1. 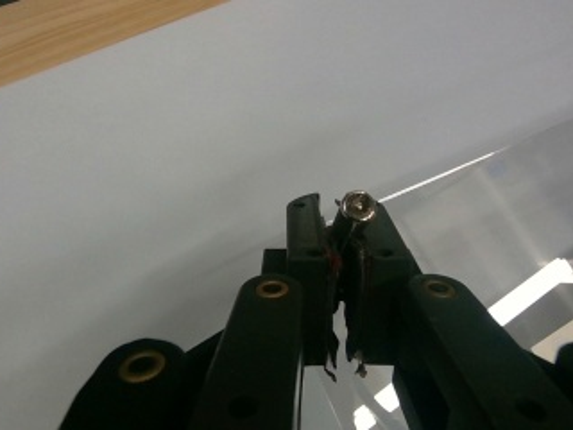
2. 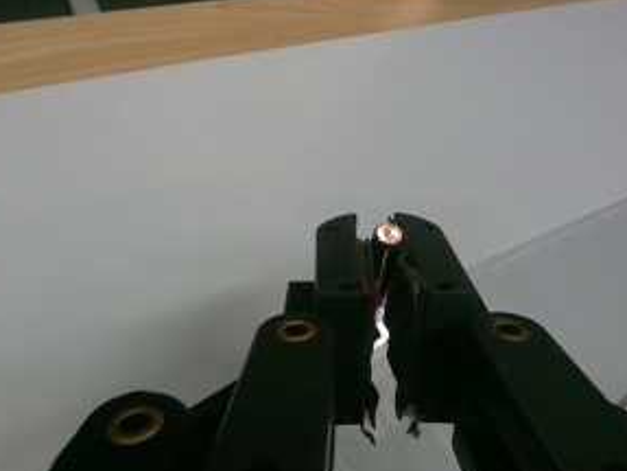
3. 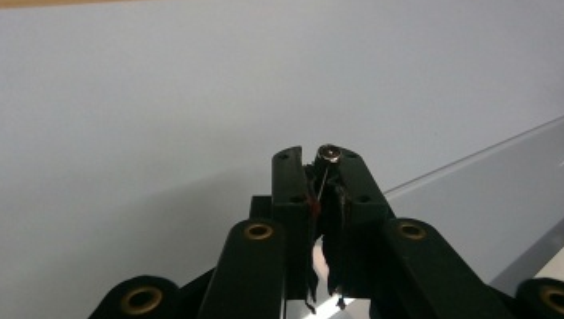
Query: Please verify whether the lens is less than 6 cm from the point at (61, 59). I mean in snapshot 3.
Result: No.
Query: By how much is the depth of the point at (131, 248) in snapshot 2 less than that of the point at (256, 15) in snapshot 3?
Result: 4.8 cm.
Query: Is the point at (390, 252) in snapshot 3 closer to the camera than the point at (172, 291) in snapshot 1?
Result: Yes.
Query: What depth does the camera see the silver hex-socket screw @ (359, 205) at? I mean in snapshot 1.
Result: ~9.1 cm.
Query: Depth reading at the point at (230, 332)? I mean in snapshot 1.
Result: ~6.3 cm.
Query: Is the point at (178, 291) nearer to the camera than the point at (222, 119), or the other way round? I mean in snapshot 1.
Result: The point at (178, 291).
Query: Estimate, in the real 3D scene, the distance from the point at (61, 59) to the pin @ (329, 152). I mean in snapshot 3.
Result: ~13.4 cm.
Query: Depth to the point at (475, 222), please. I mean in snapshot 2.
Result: ~19.1 cm.
